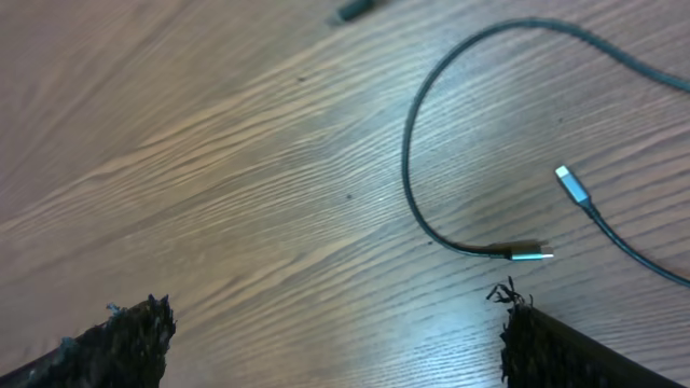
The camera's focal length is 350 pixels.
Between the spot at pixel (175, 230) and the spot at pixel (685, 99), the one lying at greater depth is the spot at pixel (175, 230).
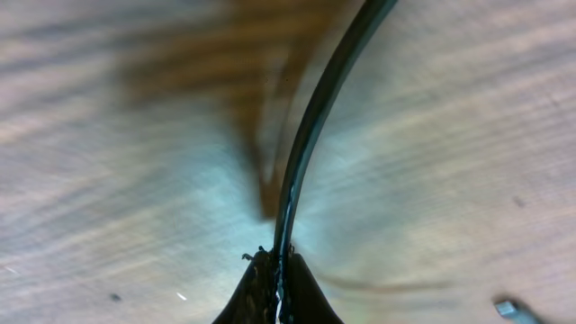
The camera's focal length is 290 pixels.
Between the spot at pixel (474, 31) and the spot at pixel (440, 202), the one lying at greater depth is the spot at pixel (440, 202).
